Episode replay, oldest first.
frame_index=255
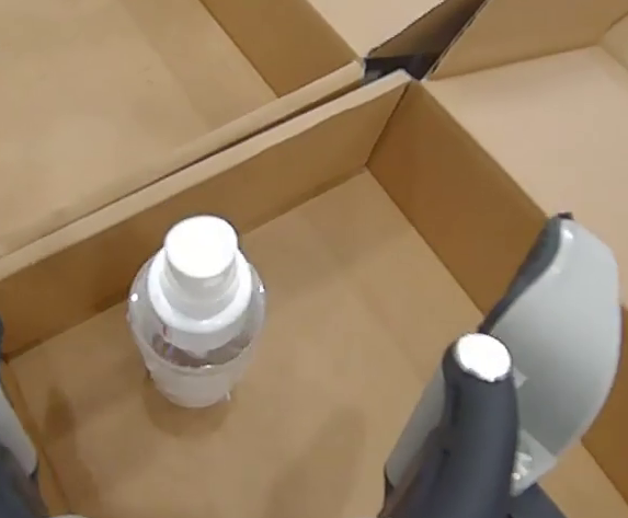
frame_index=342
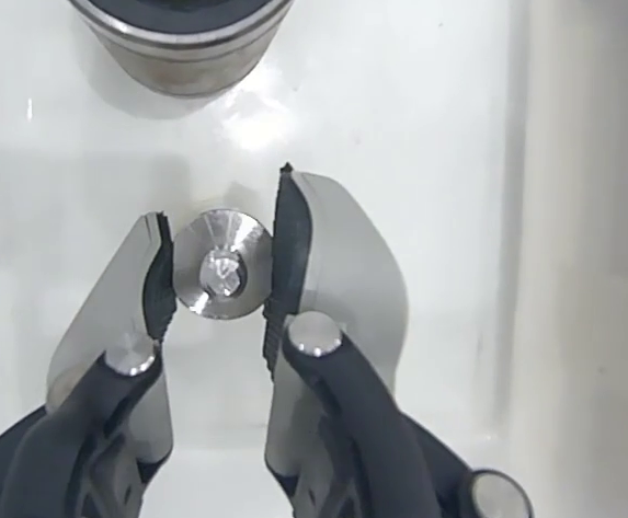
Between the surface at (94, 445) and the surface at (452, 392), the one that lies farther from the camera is the surface at (452, 392).
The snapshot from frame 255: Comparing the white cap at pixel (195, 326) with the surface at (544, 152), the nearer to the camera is the white cap at pixel (195, 326).
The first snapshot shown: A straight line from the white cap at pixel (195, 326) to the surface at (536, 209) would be 151 mm long.
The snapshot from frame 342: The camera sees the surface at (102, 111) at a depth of 148 mm.
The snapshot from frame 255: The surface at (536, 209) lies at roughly 216 mm from the camera.
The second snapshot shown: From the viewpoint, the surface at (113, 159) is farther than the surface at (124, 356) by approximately 66 mm.
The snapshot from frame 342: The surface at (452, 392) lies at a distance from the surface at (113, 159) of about 137 mm.
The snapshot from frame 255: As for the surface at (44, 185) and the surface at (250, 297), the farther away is the surface at (44, 185).
